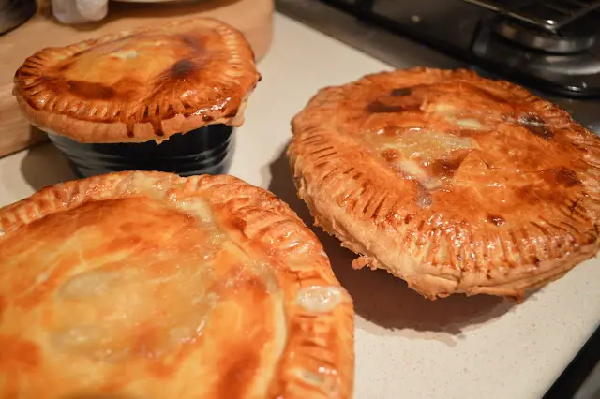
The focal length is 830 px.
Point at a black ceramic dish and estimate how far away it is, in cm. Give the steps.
Location: (153, 155)
Edge pixels: (67, 156), (232, 149)
Apparent span = √((232 - 67)² + (156 - 149)²) = 165 px
True span ≈ 9.0 cm
Depth = focal length × true span / apparent span = 830 × 9.0 / 165 = 45.3 cm
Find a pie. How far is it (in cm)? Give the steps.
Location: (140, 83)
Edge pixels: (18, 98), (254, 68)
Apparent span = √((254 - 18)² + (98 - 68)²) = 238 px
True span ≈ 12.9 cm
Depth = focal length × true span / apparent span = 830 × 12.9 / 238 = 45.0 cm
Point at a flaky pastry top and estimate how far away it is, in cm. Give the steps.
Location: (451, 178)
Edge pixels: (293, 139), (597, 214)
Apparent span = √((597 - 293)² + (214 - 139)²) = 313 px
True span ≈ 16.3 cm
Depth = focal length × true span / apparent span = 830 × 16.3 / 313 = 43.2 cm
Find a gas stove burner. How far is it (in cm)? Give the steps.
Location: (548, 37)
Edge pixels: (495, 30), (595, 41)
Apparent span = √((595 - 495)² + (41 - 30)²) = 101 px
True span ≈ 7.1 cm
Depth = focal length × true span / apparent span = 830 × 7.1 / 101 = 58.3 cm
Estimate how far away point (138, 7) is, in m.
0.57
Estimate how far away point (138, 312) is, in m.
0.36
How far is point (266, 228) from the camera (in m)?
0.39
